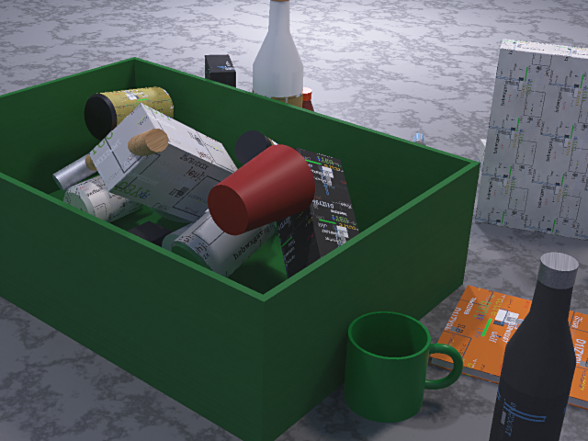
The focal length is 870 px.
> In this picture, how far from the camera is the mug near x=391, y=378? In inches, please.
33.2 inches
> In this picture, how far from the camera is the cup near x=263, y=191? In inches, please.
36.2 inches
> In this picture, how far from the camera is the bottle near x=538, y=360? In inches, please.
28.4 inches
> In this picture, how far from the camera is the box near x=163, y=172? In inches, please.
39.0 inches
